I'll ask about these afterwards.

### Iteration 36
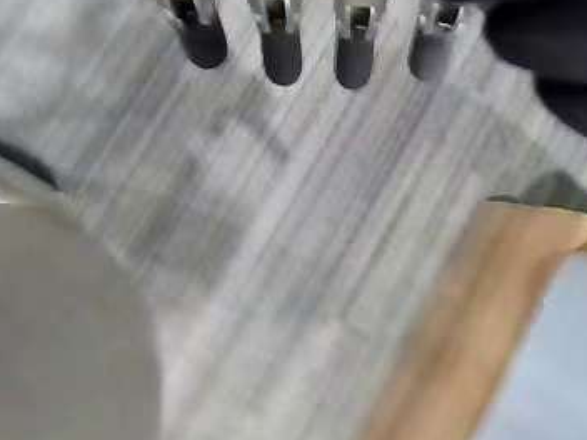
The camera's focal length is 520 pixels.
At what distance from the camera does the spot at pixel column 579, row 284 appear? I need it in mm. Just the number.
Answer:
522
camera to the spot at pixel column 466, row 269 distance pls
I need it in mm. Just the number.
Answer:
667
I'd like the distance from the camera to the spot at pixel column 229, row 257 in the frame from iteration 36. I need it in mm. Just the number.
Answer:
593

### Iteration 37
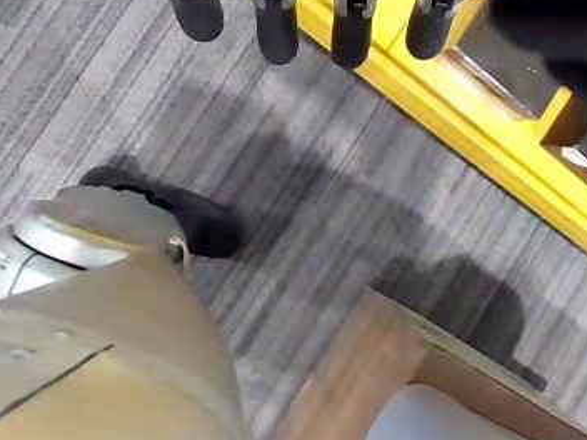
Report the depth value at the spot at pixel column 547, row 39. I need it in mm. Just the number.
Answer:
62
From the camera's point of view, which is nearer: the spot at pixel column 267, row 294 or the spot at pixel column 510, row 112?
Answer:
spot at pixel column 510, row 112

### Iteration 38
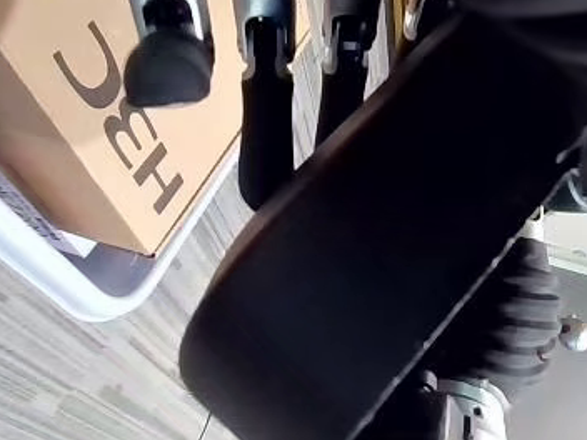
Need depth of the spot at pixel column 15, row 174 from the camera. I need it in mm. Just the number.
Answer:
361
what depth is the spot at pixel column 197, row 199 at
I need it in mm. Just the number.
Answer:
444
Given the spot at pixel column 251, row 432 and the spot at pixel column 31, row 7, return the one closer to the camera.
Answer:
spot at pixel column 251, row 432
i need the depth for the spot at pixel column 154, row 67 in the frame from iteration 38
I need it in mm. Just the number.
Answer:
112
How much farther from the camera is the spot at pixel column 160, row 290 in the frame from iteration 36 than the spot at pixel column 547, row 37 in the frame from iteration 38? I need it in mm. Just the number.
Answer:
510
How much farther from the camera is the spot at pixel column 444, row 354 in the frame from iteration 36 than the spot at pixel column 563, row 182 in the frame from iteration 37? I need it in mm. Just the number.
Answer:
212
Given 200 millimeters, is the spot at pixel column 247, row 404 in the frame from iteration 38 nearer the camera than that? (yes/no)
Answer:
Yes.
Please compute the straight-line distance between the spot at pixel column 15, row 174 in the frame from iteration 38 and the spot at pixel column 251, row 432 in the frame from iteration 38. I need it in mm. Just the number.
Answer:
294
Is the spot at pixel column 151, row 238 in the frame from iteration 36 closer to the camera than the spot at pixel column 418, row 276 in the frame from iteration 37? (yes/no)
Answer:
Yes.
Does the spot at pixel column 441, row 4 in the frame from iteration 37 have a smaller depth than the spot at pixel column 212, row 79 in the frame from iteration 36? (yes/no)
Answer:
Yes.
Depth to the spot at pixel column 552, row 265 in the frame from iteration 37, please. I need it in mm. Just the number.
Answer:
687
